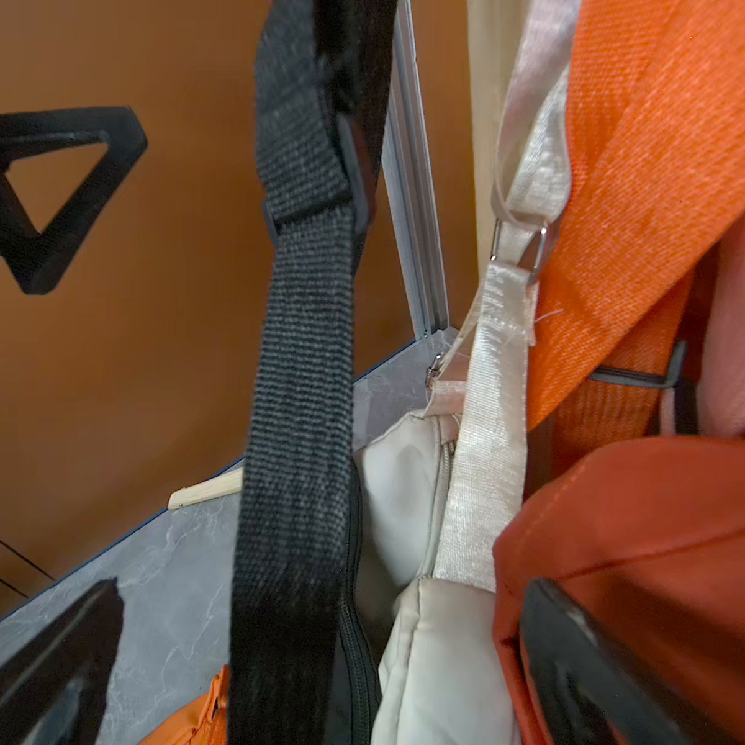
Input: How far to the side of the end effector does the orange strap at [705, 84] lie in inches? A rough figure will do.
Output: 4 to the right
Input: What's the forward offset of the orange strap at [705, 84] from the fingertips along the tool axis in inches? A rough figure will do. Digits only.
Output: 2
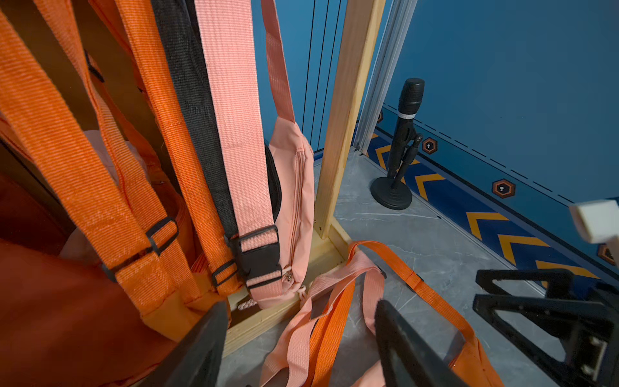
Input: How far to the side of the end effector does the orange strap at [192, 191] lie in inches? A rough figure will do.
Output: 4 to the left
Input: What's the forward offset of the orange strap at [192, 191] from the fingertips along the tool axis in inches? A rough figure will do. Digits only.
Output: 5
